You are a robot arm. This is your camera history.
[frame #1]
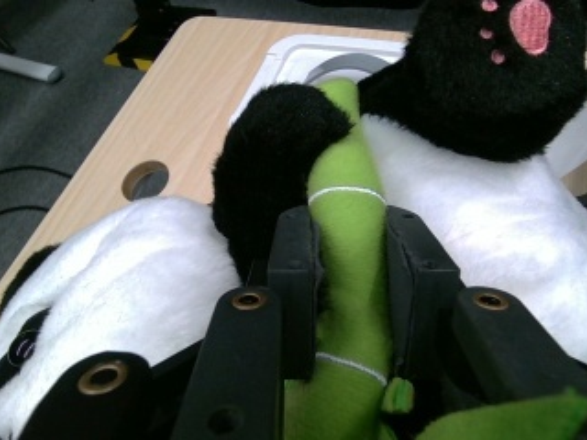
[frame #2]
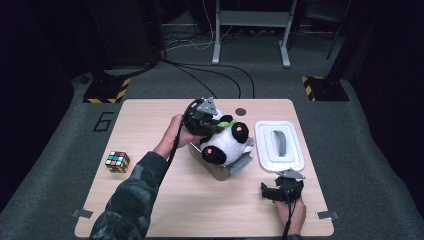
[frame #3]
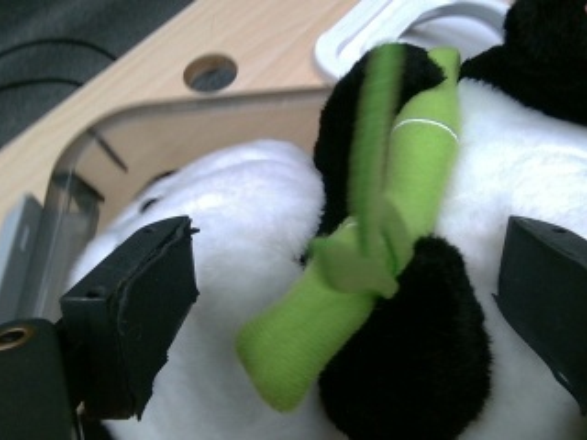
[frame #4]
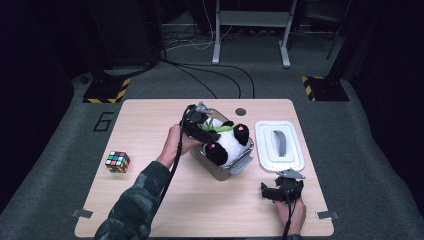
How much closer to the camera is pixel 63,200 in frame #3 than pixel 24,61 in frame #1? 1.483 meters
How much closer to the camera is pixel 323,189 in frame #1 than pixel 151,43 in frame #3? 0.283 meters
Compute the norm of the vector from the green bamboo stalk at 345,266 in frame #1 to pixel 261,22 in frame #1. 0.470 meters
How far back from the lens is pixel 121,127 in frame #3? 0.175 meters
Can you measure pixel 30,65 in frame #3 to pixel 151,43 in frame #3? 1.233 meters
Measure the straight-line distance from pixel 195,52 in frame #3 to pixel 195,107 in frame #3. 0.234 meters
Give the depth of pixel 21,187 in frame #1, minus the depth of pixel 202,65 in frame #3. 0.973 meters
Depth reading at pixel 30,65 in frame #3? 1.329 meters
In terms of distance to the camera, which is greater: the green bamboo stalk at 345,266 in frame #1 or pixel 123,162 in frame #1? pixel 123,162 in frame #1
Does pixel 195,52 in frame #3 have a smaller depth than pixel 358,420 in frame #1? no
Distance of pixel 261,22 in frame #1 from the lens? 0.486 meters
